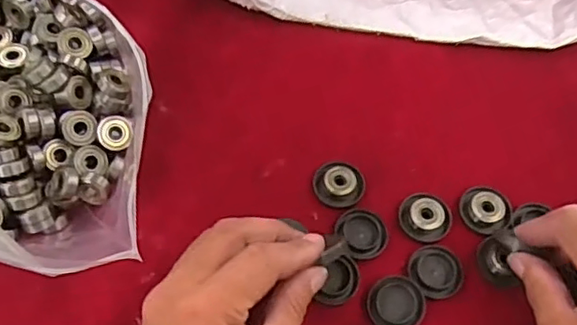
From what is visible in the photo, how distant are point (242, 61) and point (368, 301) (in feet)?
0.66

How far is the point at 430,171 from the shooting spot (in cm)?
41.9

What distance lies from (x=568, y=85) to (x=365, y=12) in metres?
0.16

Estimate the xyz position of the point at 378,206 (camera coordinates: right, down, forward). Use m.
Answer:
(0.059, 0.029, 0.401)

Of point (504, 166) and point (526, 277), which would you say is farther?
point (504, 166)

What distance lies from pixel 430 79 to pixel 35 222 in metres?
0.29

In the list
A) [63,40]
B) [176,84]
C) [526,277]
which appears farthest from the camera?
[176,84]

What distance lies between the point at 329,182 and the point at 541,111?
0.572 ft

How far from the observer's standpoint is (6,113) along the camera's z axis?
0.38 m

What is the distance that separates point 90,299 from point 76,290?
10mm

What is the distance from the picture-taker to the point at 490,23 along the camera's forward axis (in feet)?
1.53

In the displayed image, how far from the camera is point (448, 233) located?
1.288 feet

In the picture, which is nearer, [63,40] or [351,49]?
[63,40]

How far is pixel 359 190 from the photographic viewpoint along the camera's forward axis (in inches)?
15.93

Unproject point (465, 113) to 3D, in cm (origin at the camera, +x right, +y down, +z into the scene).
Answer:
(12.9, -3.5, 44.4)

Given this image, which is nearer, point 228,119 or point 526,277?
point 526,277

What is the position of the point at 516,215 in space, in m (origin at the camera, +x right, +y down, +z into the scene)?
(0.148, 0.034, 0.395)

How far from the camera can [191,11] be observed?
482mm

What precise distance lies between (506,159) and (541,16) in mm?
129

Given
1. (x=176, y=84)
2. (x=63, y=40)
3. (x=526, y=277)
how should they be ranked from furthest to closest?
(x=176, y=84) > (x=63, y=40) > (x=526, y=277)

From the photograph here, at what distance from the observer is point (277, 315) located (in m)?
0.32

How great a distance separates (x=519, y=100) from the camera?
45.2cm

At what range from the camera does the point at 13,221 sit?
0.36 metres
